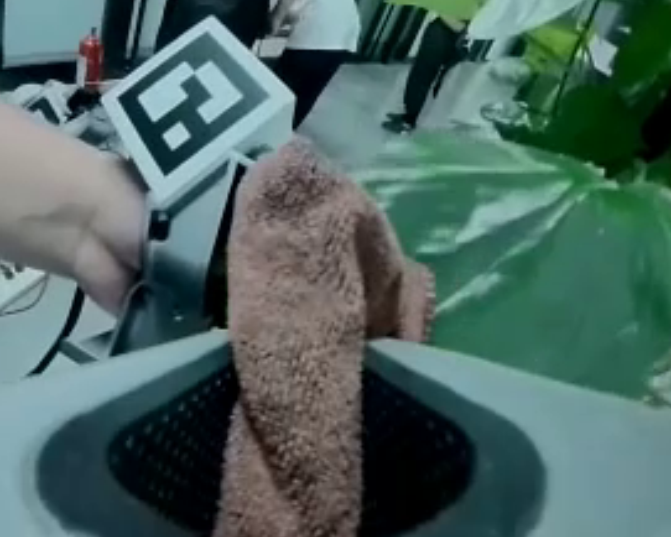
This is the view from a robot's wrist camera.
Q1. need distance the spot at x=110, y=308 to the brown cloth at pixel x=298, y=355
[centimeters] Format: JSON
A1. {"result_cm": 11.6}

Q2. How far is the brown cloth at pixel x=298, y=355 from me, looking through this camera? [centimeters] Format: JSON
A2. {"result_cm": 9.1}

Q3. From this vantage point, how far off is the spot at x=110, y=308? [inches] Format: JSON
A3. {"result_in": 6.3}

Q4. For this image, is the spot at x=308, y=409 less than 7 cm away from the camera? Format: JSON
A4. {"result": false}

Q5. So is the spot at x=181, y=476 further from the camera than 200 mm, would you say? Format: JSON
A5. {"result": false}

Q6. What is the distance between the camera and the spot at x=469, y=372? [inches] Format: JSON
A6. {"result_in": 3.4}

